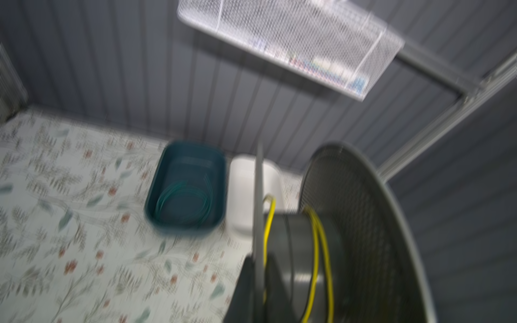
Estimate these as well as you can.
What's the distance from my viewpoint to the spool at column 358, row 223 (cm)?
11.1
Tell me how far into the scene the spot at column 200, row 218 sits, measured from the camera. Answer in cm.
45.1
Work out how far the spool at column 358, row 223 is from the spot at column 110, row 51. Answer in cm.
59.4
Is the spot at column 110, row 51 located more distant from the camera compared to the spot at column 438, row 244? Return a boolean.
False
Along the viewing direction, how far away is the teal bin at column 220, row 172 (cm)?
52.2
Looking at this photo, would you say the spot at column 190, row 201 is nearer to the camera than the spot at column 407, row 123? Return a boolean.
True
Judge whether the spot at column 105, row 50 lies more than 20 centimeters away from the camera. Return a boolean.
True
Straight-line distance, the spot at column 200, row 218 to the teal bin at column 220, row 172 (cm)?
12.8
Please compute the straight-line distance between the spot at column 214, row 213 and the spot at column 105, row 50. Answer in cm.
44.9
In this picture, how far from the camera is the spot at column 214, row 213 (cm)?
46.8
